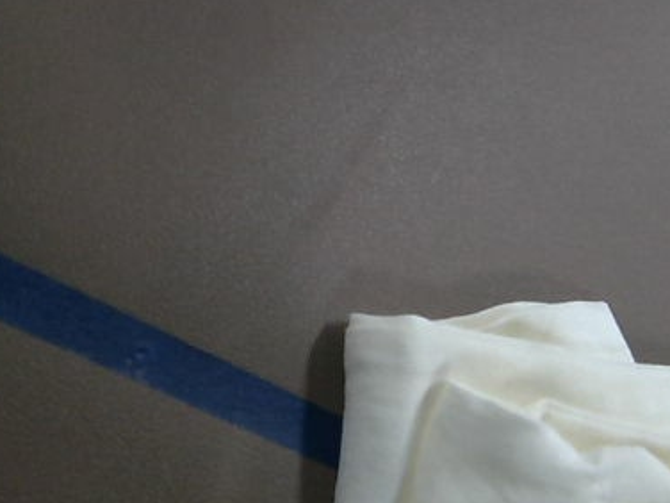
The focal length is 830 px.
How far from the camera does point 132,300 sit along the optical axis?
0.151 metres

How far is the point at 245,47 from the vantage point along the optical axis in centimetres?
16.8

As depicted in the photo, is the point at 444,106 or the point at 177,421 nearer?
the point at 177,421

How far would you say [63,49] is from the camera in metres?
0.150

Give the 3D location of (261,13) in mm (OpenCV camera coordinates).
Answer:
(-15, -49, 171)

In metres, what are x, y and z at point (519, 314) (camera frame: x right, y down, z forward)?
(0.042, 0.014, 0.186)

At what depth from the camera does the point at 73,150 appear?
0.490ft

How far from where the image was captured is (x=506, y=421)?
16.6cm

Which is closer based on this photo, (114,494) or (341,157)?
(114,494)

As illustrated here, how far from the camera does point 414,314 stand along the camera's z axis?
18.0 cm

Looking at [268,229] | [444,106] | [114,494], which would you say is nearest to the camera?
[114,494]

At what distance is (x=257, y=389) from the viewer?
0.528 feet

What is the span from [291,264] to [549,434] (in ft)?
0.209

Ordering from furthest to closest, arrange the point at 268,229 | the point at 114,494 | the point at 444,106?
the point at 444,106, the point at 268,229, the point at 114,494

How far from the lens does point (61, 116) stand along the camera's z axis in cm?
14.9

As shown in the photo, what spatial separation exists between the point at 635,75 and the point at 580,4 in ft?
0.085

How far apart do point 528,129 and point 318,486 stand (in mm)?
100

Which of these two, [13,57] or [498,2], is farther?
[498,2]

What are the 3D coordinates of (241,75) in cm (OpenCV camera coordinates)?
(-1.9, -3.5, 16.7)

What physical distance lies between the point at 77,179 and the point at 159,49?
3.0cm

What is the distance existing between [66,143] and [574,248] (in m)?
0.123

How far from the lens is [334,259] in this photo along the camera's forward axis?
17.2 centimetres

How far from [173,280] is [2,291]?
29mm
